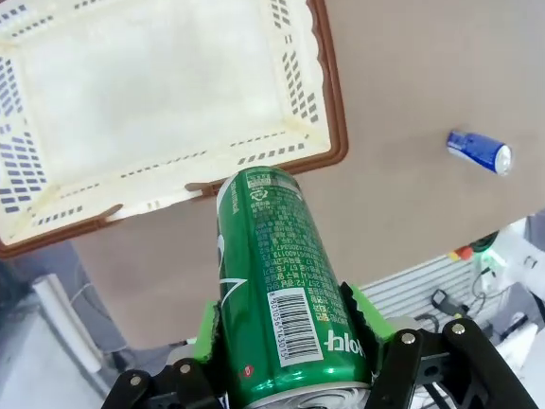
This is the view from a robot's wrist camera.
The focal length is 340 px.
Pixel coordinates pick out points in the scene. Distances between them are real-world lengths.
The distance of pixel (8,119) from pixel (409,254) is about 72.1 cm.
Out of pixel (290,87) and pixel (409,254), closest to the camera is pixel (290,87).
As the crow flies, pixel (155,178) to pixel (354,267) is 41.8 cm.
The distance from the camera to pixel (372,100) exceeds that to pixel (8,119) by 19.3 cm.
